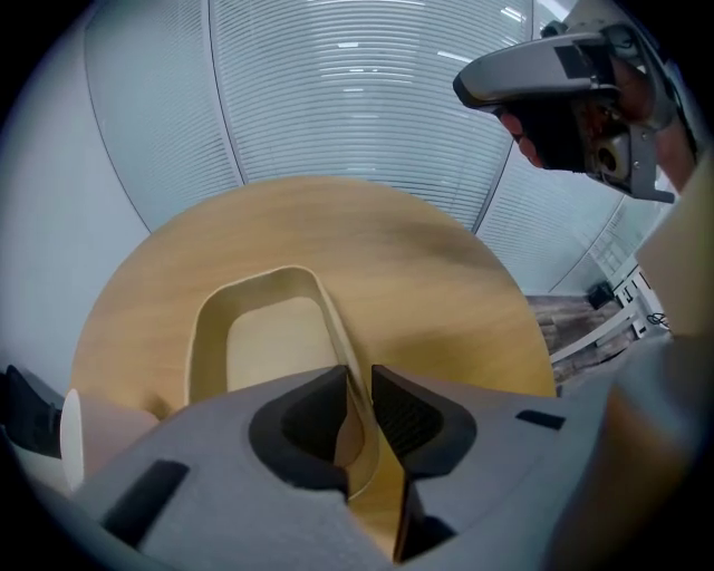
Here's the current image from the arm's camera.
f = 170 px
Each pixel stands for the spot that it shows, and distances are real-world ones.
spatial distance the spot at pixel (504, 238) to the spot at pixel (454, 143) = 0.580 m
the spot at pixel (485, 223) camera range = 0.674 m
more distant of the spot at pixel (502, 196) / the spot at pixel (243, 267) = the spot at pixel (502, 196)
